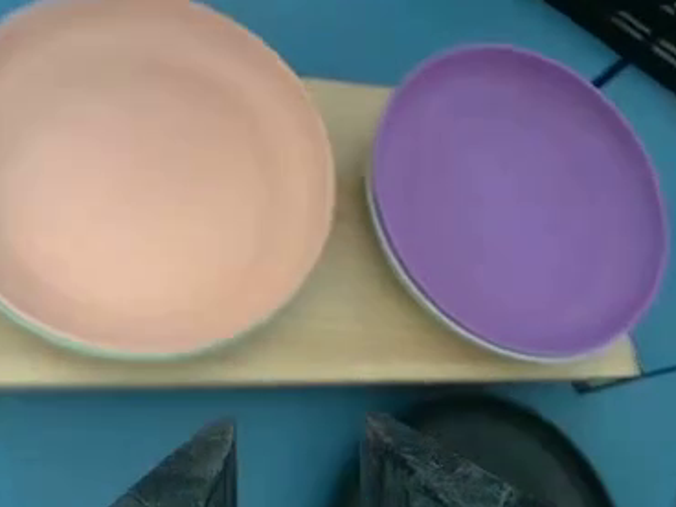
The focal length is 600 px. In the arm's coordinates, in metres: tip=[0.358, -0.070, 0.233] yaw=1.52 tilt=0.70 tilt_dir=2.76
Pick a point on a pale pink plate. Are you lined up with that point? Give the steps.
Pale pink plate: at (131, 158)
Spot straight below the gripper: (158, 497)
Gap right in the image ≈ -0.029 m
Gap up in the image ≈ 0.176 m
Image right, in the arm's axes = (cos(yaw), sin(yaw)) = (cos(1.52), sin(1.52)) = (0.051, 0.999)
Image up, in the arm's axes = (-sin(yaw), cos(yaw)) = (-0.999, 0.051)
Move = gap right · image right + gap up · image up = -0.029 · (0.051, 0.999) + 0.176 · (-0.999, 0.051) = (-0.177, -0.020) m
Goal = tip + move = (0.358, -0.070) + (-0.177, -0.020) = (0.181, -0.090) m
Distance to move = √((-0.177)² + (-0.020)²) = 0.178 m
Lined up (within 0.02 m)? 0.178 ≥ 0.02, so no
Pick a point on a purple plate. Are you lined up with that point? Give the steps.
Purple plate: at (518, 219)
Spot straight below the gripper: (158, 497)
Gap right in the image ≈ 0.211 m
Gap up in the image ≈ 0.169 m
Image right, in the arm's axes = (cos(yaw), sin(yaw)) = (cos(1.52), sin(1.52)) = (0.051, 0.999)
Image up, in the arm's axes = (-sin(yaw), cos(yaw)) = (-0.999, 0.051)
Move = gap right · image right + gap up · image up = 0.211 · (0.051, 0.999) + 0.169 · (-0.999, 0.051) = (-0.158, 0.219) m
Goal = tip + move = (0.358, -0.070) + (-0.158, 0.219) = (0.200, 0.149) m
Distance to move = √((-0.158)² + 0.219²) = 0.270 m
Lined up (within 0.02 m)? 0.270 ≥ 0.02, so no
